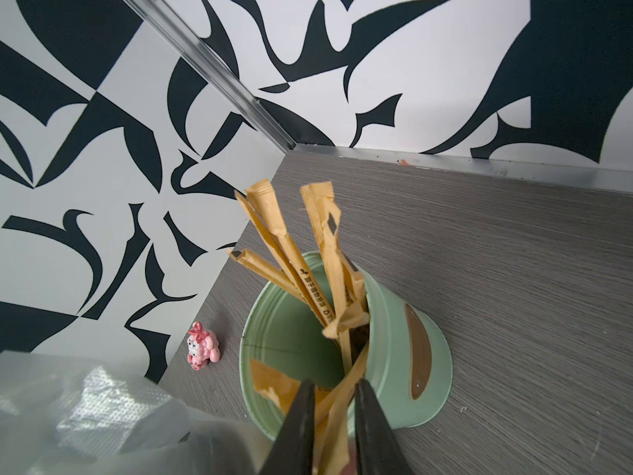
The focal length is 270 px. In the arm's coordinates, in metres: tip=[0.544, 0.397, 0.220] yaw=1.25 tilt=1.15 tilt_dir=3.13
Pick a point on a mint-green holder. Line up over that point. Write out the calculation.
Mint-green holder: pixel (283, 339)
Going straight down, the gripper lands at: (467, 415)
Error right in the picture: about -0.100 m
Error up in the picture: about 0.046 m
Picture right, in the arm's axes = (cos(yaw), sin(yaw)) = (cos(1.25), sin(1.25)) = (0.315, 0.949)
Picture up, in the arm's axes = (-sin(yaw), cos(yaw)) = (-0.949, 0.315)
Move = error right * picture right + error up * picture up = -0.100 * (0.315, 0.949) + 0.046 * (-0.949, 0.315) = (-0.075, -0.080) m
New position = tip + move = (0.544, 0.397) + (-0.075, -0.080) = (0.469, 0.317) m
Distance to move = sqrt((-0.075)^2 + (-0.080)^2) = 0.110 m
Lined up before moving (within 0.02 m)? 0.110 >= 0.02, so no
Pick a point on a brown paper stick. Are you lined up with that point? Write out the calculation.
Brown paper stick: pixel (259, 192)
Going straight down, the gripper lands at: (467, 415)
Error right in the picture: about -0.026 m
Error up in the picture: about 0.078 m
Picture right, in the arm's axes = (cos(yaw), sin(yaw)) = (cos(1.25), sin(1.25)) = (0.315, 0.949)
Picture up, in the arm's axes = (-sin(yaw), cos(yaw)) = (-0.949, 0.315)
Move = error right * picture right + error up * picture up = -0.026 * (0.315, 0.949) + 0.078 * (-0.949, 0.315) = (-0.082, 0.000) m
New position = tip + move = (0.544, 0.397) + (-0.082, 0.000) = (0.462, 0.397) m
Distance to move = sqrt((-0.082)^2 + 0.000^2) = 0.082 m
Lined up (within 0.02 m)? 0.082 >= 0.02, so no
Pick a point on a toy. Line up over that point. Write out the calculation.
Toy: pixel (201, 340)
Going straight down, the gripper lands at: (467, 415)
Error right in the picture: about -0.367 m
Error up in the picture: about 0.099 m
Picture right, in the arm's axes = (cos(yaw), sin(yaw)) = (cos(1.25), sin(1.25)) = (0.315, 0.949)
Picture up, in the arm's axes = (-sin(yaw), cos(yaw)) = (-0.949, 0.315)
Move = error right * picture right + error up * picture up = -0.367 * (0.315, 0.949) + 0.099 * (-0.949, 0.315) = (-0.210, -0.317) m
New position = tip + move = (0.544, 0.397) + (-0.210, -0.317) = (0.334, 0.080) m
Distance to move = sqrt((-0.210)^2 + (-0.317)^2) = 0.380 m
Lined up before moving (within 0.02 m)? 0.380 >= 0.02, so no
